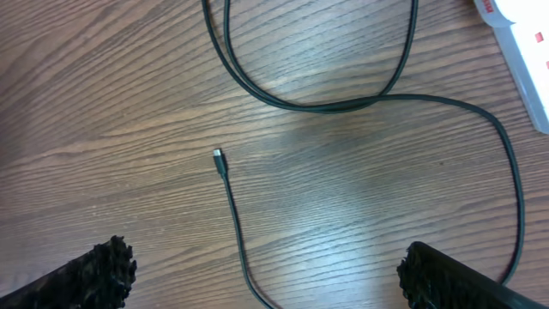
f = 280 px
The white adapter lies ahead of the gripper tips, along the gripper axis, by 5.2 inches.
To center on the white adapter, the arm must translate right.
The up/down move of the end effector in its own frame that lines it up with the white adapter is 3.0 inches up.
